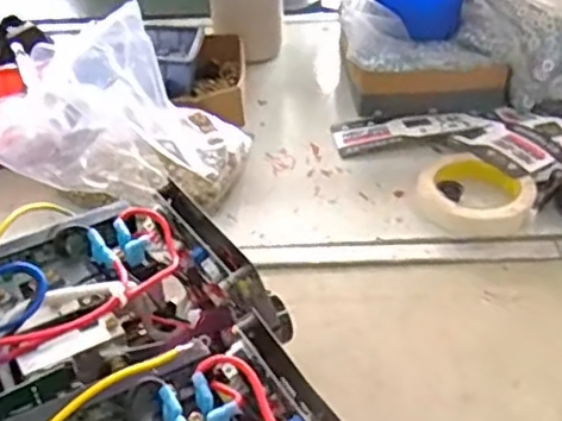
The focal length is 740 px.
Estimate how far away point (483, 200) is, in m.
0.708
